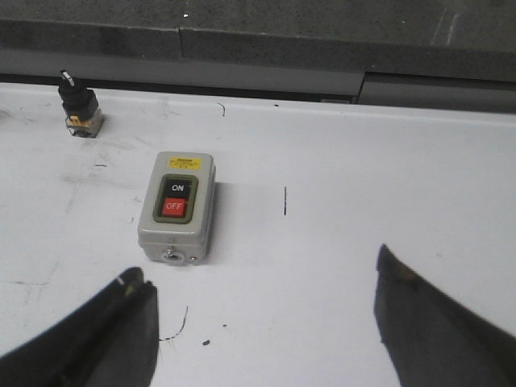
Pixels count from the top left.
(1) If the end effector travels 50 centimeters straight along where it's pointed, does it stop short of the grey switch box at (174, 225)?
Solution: nope
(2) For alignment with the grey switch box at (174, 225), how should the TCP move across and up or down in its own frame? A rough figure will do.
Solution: 0.07 meters to the left and 0.08 meters down
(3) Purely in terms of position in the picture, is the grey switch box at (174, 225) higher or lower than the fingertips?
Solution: higher
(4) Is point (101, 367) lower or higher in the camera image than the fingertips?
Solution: lower
